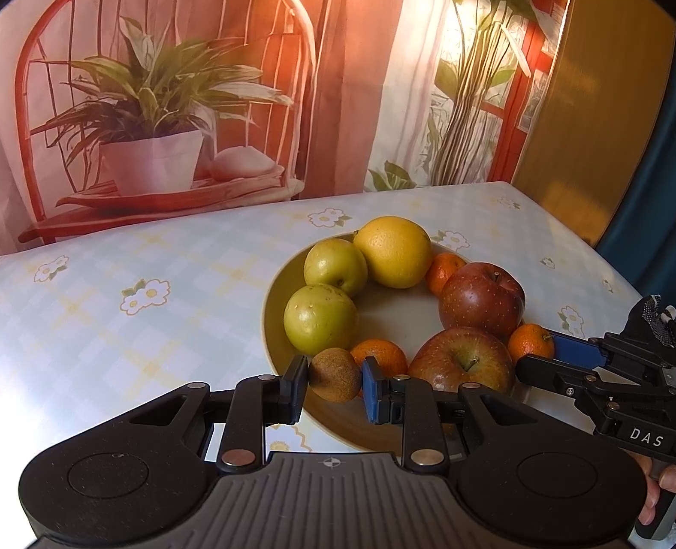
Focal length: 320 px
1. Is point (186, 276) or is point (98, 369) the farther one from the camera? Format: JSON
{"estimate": "point (186, 276)"}
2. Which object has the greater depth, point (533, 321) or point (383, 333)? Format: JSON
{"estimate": "point (533, 321)"}
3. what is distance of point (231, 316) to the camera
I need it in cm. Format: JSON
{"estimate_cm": 22.5}
